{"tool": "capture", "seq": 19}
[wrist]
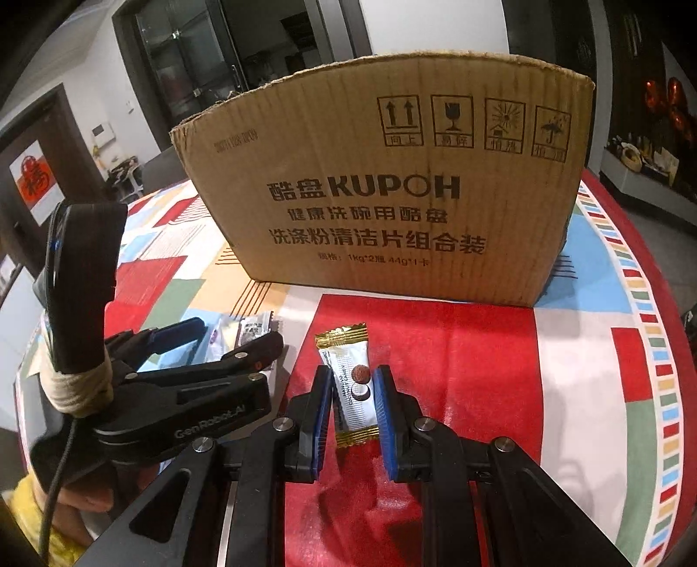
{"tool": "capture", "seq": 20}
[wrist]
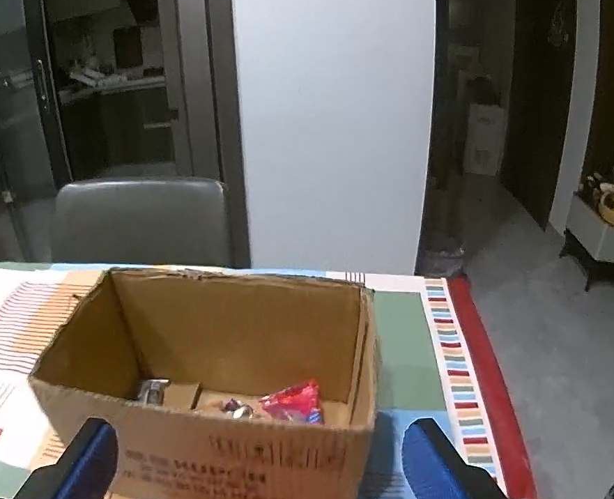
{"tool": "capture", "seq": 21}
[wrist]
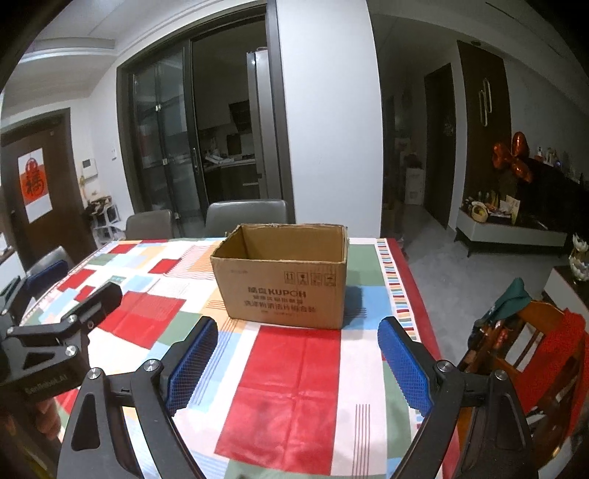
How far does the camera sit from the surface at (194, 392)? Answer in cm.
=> 30 centimeters.
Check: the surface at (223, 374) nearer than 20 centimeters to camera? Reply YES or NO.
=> NO.
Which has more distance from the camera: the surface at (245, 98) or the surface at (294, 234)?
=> The surface at (245, 98).
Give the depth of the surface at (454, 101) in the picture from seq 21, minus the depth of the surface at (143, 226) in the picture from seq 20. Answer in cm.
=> 94 centimeters.
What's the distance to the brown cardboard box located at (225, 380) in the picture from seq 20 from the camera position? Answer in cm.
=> 41 centimeters.
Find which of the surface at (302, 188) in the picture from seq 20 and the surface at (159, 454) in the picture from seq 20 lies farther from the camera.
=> The surface at (302, 188) in the picture from seq 20.
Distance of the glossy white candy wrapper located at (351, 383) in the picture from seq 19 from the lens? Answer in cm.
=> 12 centimeters.
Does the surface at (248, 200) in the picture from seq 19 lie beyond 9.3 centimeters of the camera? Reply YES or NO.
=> YES.
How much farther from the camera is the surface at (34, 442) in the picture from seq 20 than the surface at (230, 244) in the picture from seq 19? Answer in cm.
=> 16 centimeters.
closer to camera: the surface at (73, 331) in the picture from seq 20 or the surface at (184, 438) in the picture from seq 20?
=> The surface at (184, 438) in the picture from seq 20.
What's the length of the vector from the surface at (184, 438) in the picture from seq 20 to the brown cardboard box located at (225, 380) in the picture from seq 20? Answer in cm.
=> 17 centimeters.
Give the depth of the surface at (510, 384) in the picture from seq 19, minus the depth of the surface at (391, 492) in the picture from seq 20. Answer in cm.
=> -20 centimeters.
